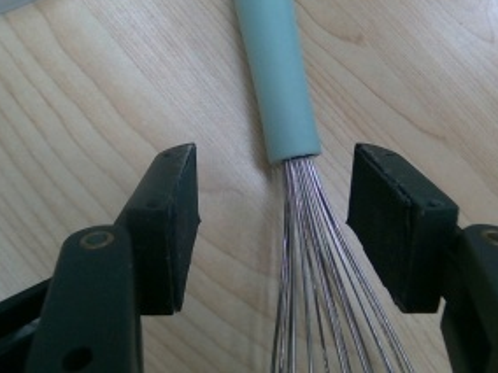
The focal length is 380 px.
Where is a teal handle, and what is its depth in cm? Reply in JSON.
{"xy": [274, 58], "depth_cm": 15.5}
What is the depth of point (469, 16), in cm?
20.1
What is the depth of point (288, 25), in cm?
15.8
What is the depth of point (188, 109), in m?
0.169
